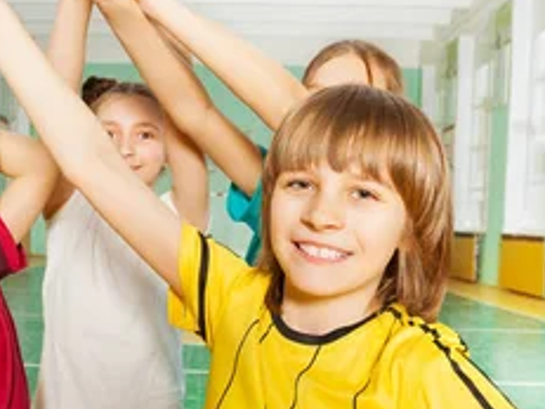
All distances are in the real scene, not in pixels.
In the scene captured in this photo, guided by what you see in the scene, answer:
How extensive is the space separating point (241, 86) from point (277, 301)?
1.44ft

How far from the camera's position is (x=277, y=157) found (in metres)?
1.04

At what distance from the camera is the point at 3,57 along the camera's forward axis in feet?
3.35

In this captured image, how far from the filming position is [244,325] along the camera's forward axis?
1036 millimetres

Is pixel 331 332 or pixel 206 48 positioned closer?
pixel 331 332

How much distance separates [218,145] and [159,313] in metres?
0.40

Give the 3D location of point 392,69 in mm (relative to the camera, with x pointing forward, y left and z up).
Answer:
(1546, -225, 259)

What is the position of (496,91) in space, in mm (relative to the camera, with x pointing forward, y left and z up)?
(12098, -3270, 1655)

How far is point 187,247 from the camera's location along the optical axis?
1067 millimetres

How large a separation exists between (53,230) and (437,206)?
92 centimetres

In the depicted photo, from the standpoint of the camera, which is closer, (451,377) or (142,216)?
(451,377)

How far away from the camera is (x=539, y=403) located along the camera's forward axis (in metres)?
4.19

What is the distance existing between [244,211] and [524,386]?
3.57 metres

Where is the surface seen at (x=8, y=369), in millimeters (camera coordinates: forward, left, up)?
(1184, 445, -278)

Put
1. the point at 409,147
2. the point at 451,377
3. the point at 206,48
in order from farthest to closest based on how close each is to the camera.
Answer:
the point at 206,48 > the point at 409,147 > the point at 451,377

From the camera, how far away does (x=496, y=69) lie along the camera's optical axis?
12.1 m

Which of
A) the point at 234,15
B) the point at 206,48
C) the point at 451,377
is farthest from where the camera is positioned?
the point at 234,15

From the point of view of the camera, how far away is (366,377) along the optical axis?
896 millimetres

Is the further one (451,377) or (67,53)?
(67,53)

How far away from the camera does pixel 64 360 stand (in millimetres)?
1479

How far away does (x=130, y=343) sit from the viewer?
4.89ft

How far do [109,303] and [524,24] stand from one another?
10878 millimetres

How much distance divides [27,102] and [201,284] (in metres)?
0.36
